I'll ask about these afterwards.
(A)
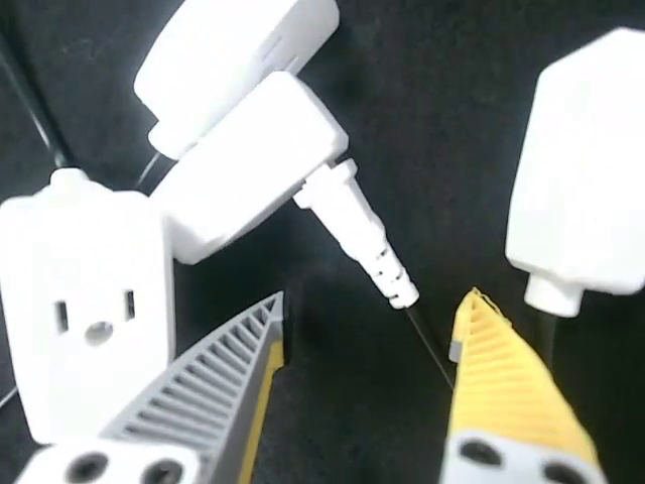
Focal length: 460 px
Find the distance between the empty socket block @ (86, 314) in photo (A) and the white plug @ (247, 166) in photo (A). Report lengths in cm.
4.4
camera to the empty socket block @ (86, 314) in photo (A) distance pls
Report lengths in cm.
8.8
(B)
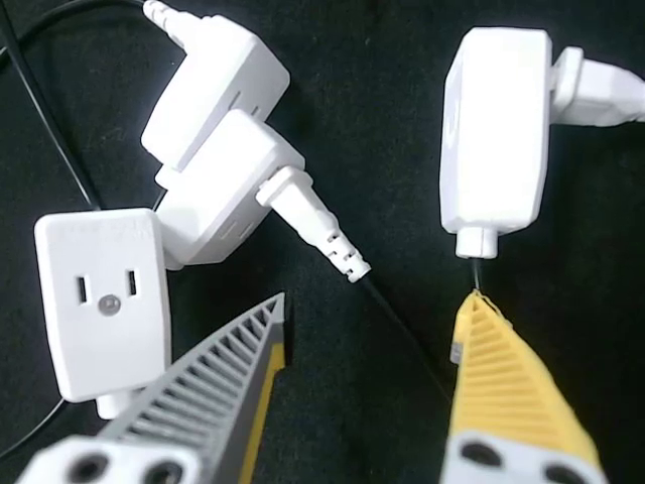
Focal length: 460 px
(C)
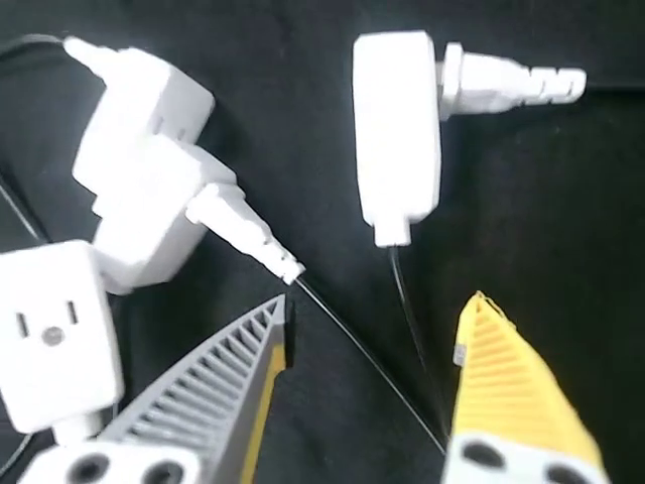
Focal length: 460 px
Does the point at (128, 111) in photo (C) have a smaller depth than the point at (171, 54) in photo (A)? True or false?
False.
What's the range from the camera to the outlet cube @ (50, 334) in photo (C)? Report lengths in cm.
12.5
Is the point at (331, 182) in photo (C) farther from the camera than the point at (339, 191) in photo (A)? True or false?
True.
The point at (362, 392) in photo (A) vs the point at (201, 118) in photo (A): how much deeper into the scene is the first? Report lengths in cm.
2.4
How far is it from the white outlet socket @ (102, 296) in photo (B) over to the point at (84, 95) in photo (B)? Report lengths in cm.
11.3
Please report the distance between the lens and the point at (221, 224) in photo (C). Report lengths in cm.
14.0
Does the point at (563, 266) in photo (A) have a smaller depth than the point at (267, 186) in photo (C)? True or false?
True.
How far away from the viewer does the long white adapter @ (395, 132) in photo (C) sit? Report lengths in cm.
11.4
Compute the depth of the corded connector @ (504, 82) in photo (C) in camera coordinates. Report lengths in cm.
11.9
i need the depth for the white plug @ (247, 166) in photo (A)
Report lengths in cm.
10.0
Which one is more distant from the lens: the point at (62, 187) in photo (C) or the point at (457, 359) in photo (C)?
point at (62, 187) in photo (C)
